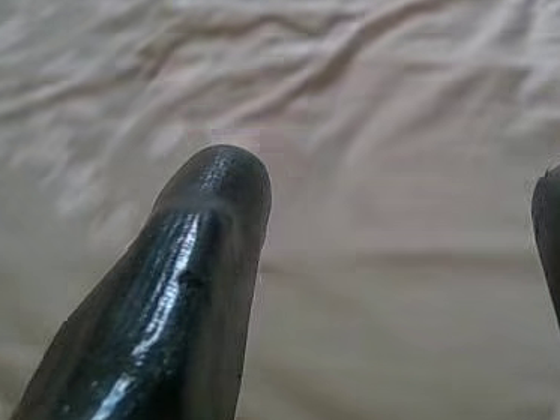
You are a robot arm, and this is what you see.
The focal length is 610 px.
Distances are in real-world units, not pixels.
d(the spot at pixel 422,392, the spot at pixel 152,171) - 7.8 inches
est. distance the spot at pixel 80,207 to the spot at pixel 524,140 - 10.8 inches
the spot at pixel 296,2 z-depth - 18.1 inches
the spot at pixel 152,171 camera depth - 14.6 inches
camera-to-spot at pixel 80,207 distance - 14.2 inches
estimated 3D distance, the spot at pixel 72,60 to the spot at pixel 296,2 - 6.6 inches
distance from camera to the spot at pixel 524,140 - 14.7 inches
